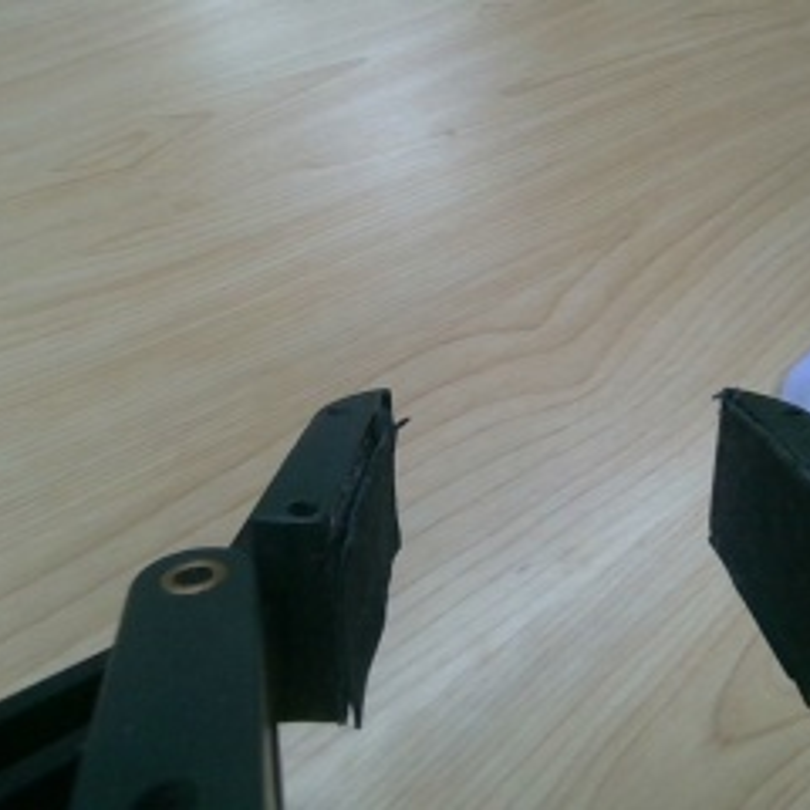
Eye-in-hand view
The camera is 178 mm above the work surface.
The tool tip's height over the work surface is 85 mm.
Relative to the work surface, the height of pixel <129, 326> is 0 mm.
